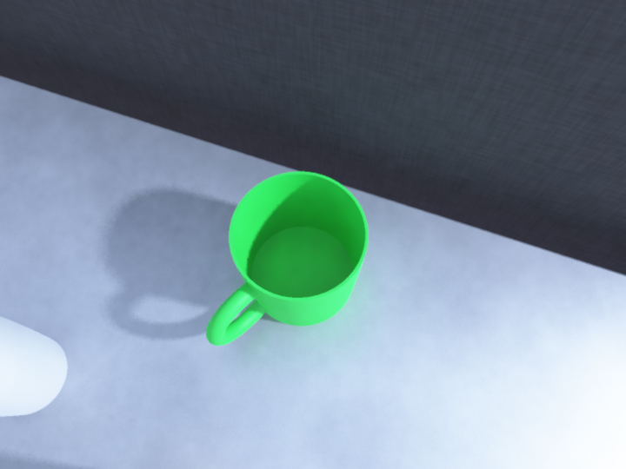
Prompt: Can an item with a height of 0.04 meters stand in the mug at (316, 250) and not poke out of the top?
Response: yes

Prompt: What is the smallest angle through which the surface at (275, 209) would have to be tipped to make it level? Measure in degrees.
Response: around 88 deg

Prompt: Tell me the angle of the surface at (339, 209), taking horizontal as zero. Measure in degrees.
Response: around 89 deg

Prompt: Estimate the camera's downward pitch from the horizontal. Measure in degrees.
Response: around 68 deg

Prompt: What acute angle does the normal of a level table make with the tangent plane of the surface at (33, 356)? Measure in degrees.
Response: around 1 deg

